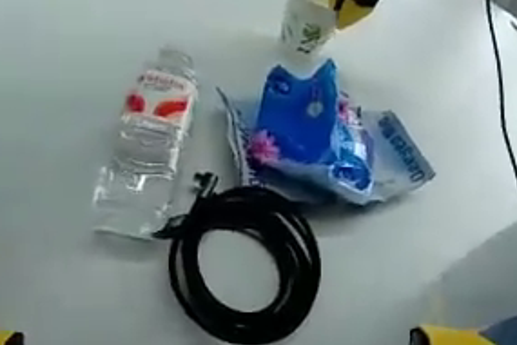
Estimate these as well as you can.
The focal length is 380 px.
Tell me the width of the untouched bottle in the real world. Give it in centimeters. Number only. 4.5
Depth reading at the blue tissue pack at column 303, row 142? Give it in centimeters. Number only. 31.5
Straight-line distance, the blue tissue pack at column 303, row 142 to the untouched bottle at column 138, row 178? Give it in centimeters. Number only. 14.2
